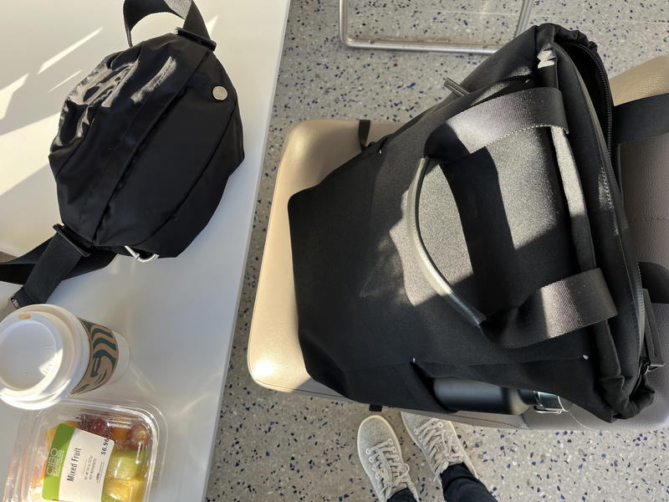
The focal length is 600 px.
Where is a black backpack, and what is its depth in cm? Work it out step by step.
Pixel: (482, 245)
Edges: (342, 392), (610, 91)
Apparent size = √((610 − 342)² + (392 − 91)²) = 403 px
True size ≈ 42.6 cm
Distance = focal length × true size / apparent size = 600 × 42.6 / 403 = 63.4 cm
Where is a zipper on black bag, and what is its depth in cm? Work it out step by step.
Pixel: (610, 151)
Edges: (592, 50), (637, 389)
Apparent size = √((637 − 592)² + (389 − 50)²) = 342 px
True size ≈ 36.4 cm
Distance = focal length × true size / apparent size = 600 × 36.4 / 342 = 63.9 cm
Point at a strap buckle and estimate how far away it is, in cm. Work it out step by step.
Pixel: (196, 38)
Edges: (176, 29), (215, 46)
Apparent size = √((215 − 176)² + (46 − 29)²) = 43 px
True size ≈ 5.1 cm
Distance = focal length × true size / apparent size = 600 × 5.1 / 43 = 71.2 cm
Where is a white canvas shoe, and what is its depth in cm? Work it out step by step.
Pixel: (436, 442)
Edges: (402, 412), (475, 475)
Apparent size = √((475 − 402)² + (475 − 412)²) = 96 px
True size ≈ 18.4 cm
Distance = focal length × true size / apparent size = 600 × 18.4 / 96 = 115.0 cm
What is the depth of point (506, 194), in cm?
62.6
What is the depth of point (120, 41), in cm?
78.5
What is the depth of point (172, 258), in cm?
72.3
